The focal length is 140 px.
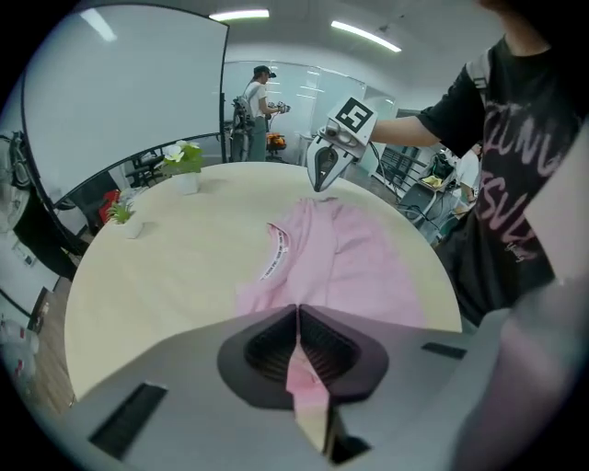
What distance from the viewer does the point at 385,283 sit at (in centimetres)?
21.8

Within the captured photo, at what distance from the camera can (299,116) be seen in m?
2.60

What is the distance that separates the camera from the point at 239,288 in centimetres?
18.8

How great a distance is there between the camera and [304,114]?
8.449 feet

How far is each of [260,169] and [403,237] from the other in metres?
0.59

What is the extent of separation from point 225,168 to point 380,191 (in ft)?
10.71

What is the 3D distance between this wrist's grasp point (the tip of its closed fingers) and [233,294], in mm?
123

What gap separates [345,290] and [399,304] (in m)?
0.11

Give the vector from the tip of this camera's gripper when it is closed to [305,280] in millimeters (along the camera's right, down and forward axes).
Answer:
(7, 11, 93)

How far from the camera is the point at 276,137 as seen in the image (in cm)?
257.7

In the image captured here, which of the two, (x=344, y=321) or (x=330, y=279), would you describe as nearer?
(x=344, y=321)

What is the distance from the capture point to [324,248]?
25.2 centimetres

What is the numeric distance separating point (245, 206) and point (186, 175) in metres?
0.19

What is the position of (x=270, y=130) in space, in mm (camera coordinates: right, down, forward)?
(-598, -2544, 2777)

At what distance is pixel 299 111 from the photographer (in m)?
2.53

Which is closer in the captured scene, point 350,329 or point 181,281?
point 350,329

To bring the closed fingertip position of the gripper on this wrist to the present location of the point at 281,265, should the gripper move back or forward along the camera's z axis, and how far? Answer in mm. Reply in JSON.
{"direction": "forward", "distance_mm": 114}

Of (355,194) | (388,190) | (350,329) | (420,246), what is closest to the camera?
(350,329)

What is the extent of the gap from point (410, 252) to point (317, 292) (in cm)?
29.1

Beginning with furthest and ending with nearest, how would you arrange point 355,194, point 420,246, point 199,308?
1. point 355,194
2. point 420,246
3. point 199,308

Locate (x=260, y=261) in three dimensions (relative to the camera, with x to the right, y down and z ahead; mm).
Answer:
(-58, 41, 227)

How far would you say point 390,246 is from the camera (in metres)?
0.30

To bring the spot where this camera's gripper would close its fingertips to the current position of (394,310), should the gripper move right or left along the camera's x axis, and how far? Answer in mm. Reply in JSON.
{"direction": "right", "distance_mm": 154}

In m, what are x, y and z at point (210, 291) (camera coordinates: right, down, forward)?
(-0.124, 0.078, 0.177)

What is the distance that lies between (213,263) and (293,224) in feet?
0.58

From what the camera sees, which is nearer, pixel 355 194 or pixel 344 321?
pixel 344 321

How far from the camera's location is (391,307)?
0.19 m
